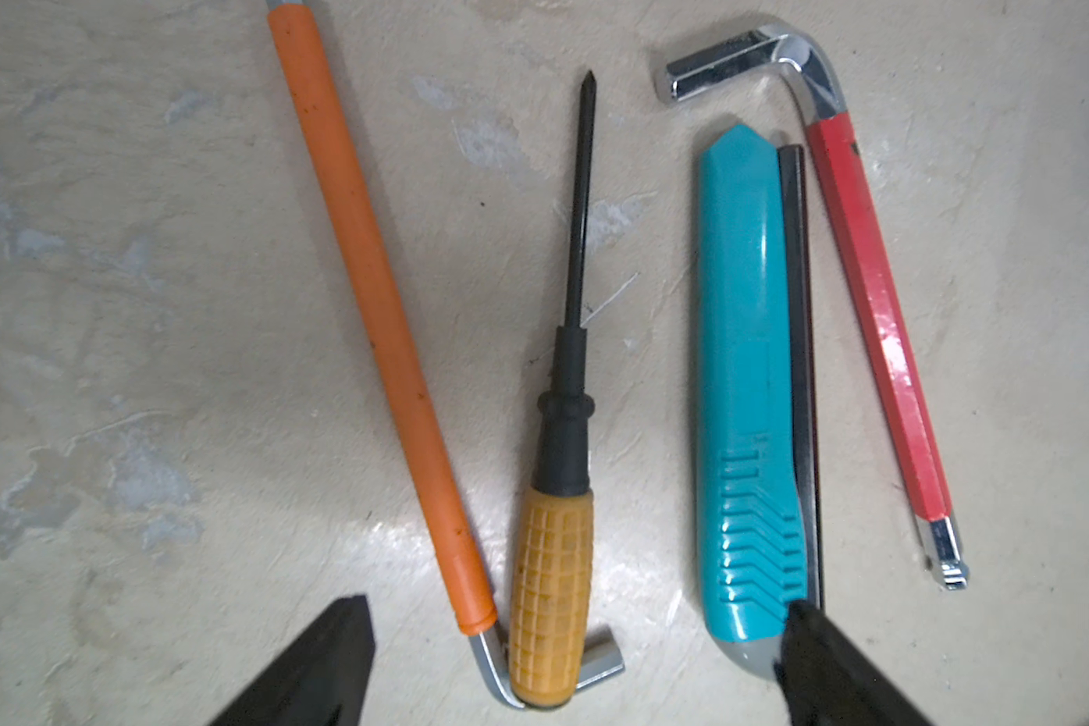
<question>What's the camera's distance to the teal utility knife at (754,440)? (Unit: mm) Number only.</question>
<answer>152</answer>
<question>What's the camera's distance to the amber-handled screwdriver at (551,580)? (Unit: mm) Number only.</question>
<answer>137</answer>
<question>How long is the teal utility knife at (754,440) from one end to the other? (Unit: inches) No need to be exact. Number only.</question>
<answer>6</answer>
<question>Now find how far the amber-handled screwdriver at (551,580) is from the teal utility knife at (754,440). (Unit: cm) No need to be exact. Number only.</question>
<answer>7</answer>
